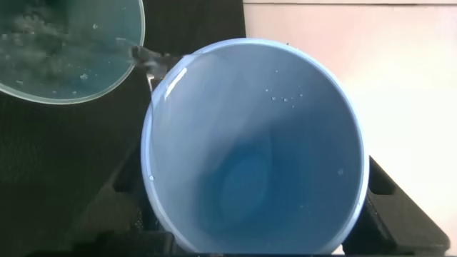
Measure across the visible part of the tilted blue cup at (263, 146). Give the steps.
Actual size: about 7.2 cm
Opposite edges: (141, 146), (363, 146)
Size in pixels = 363 - 141 = 222 px
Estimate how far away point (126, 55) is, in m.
0.12
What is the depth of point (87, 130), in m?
0.21
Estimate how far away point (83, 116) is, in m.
0.20
